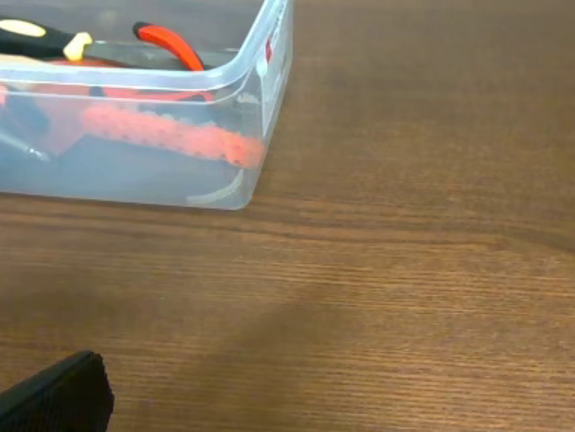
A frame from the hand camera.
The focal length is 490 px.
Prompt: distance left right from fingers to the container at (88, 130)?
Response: Left 124mm

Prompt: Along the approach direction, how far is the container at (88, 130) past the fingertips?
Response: 153mm

